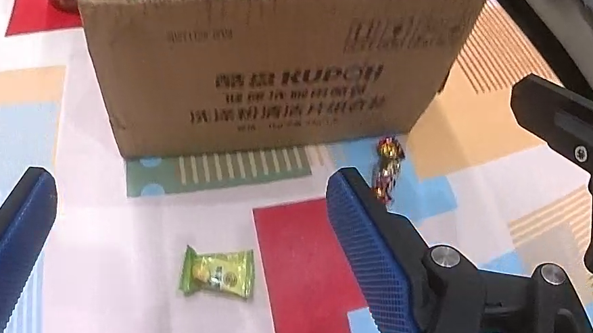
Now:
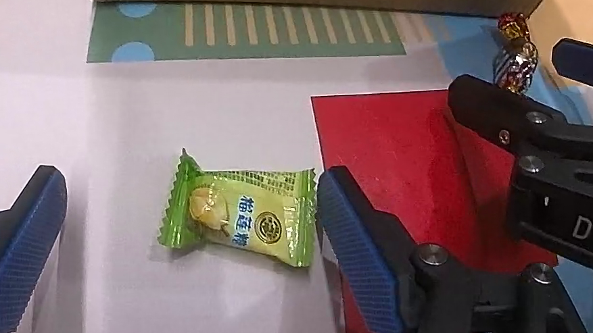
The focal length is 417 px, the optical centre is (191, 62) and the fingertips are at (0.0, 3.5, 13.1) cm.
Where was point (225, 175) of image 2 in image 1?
[209, 256]
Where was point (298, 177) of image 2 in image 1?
[245, 254]
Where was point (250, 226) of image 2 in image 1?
[221, 279]
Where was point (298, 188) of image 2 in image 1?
[245, 259]
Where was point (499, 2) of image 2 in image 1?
[381, 129]
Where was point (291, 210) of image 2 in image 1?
[242, 270]
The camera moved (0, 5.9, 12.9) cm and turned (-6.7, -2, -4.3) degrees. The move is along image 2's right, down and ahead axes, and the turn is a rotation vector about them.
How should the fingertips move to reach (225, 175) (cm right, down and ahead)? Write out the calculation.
In image 1: (209, 256)
Lens distortion: too large to triangulate
Depth ≈ 12.1 cm
Right of the camera = (x − centre x) × depth ÷ focal length = (225 − 191) × 12.1 ÷ 417 = 1.0 cm
Down from the camera = (y − centre y) × depth ÷ focal length = (175 − 62) × 12.1 ÷ 417 = 3.3 cm
From the fingertips = (right, down, depth) − fingertips = (1.0, 3.3, 12.1) − (0.0, 3.5, 13.1) = (1.0, -0.2, -1.0) cm
Between the fingers? yes
